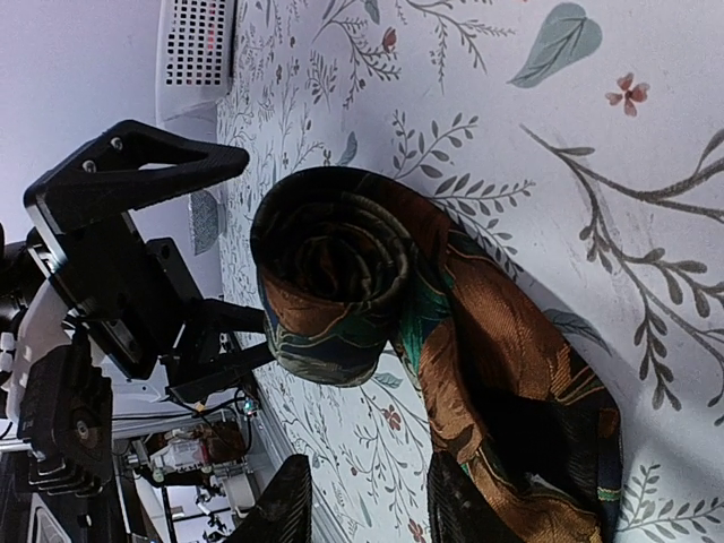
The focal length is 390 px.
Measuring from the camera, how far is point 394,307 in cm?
14.1

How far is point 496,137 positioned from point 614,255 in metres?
0.053

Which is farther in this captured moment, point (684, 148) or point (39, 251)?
point (39, 251)

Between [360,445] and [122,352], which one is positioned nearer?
[122,352]

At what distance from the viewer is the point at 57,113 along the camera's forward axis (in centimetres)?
52.4

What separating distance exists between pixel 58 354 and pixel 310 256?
11.0 centimetres

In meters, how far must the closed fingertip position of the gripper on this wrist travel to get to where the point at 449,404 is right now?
0.035

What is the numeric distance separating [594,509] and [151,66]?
831 mm

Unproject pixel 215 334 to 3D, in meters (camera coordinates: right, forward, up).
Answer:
(-0.086, 0.212, -0.038)

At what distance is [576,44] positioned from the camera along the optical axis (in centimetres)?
8.0

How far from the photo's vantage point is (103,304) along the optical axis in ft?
0.474

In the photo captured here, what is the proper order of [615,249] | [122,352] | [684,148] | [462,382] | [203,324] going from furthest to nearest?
[203,324]
[122,352]
[462,382]
[615,249]
[684,148]

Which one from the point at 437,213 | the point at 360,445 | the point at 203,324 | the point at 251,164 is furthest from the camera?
the point at 251,164

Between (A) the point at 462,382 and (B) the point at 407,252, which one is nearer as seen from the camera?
(A) the point at 462,382

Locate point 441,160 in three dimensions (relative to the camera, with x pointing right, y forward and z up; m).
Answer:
(0.029, 0.137, 0.040)

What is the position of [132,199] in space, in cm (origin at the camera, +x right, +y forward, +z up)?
(-8.2, 11.8, 2.5)

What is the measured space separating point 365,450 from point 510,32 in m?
0.234

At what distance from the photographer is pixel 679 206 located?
0.216 feet

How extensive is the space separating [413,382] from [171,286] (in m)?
0.139

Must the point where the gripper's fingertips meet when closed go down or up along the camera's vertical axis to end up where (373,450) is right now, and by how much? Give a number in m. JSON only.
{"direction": "down", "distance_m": 0.059}

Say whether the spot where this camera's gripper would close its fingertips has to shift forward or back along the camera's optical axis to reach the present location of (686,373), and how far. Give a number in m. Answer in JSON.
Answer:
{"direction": "back", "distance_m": 0.027}

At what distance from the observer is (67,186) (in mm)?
107

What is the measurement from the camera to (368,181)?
6.21 inches

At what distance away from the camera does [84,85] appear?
53.6 centimetres

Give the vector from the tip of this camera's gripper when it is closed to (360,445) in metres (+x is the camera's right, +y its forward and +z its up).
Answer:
(-0.004, 0.142, -0.063)

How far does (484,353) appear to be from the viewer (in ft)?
0.391

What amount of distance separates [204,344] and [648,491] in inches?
8.23
